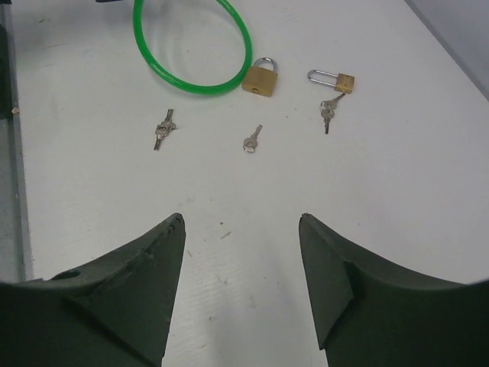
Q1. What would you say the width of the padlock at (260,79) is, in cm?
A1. Roughly 4.6 centimetres.

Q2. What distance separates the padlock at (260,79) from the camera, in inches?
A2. Roughly 18.0 inches.

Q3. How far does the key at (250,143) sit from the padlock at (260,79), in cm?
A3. Roughly 10.7 centimetres.

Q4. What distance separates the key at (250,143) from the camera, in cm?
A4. Roughly 42.9 centimetres.

